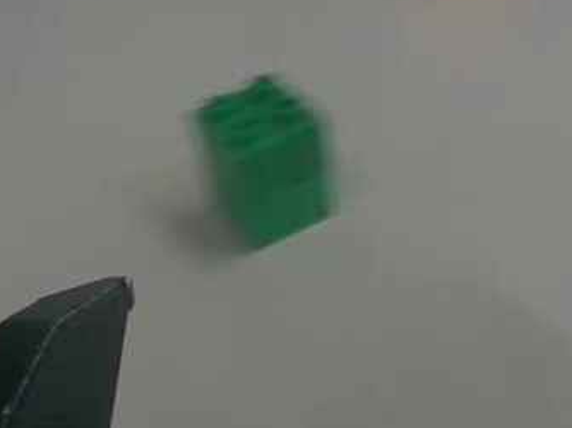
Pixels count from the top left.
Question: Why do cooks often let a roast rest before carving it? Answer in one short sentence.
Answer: Resting helps the meat keep more of its juices when it is cut.

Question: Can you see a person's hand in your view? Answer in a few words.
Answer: No, there isn't one.

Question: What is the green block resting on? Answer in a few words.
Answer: On a plain grey surface.

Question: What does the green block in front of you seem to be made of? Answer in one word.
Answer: Plastic

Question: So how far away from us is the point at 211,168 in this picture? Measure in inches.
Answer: 8.6 inches

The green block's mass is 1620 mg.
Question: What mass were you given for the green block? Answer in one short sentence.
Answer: The green block's mass is 1620 mg.

